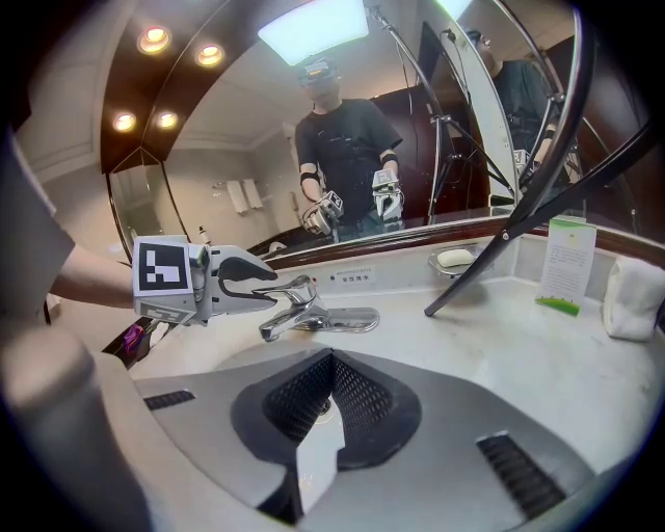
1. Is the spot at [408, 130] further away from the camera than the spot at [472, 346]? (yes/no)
yes
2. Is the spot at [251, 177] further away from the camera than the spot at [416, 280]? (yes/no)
yes
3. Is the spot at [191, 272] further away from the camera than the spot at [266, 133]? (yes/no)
no
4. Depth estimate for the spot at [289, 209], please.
71.7 in
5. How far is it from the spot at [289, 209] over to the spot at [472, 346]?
78.8 in
